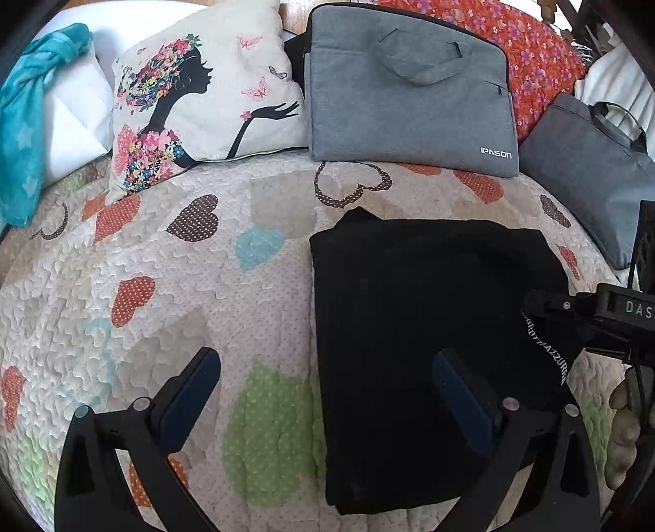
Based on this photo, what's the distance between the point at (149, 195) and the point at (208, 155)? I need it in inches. It comes to 4.3 in.
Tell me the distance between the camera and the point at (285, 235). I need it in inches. Close to 9.8 in.
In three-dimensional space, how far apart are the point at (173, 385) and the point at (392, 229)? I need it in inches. About 6.8 in.
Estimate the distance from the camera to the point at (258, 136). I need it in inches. About 12.4 in.
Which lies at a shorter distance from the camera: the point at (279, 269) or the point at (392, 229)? That's the point at (392, 229).
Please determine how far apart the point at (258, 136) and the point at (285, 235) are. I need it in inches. About 7.1 in apart.
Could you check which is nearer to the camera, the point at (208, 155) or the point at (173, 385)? I'd say the point at (173, 385).
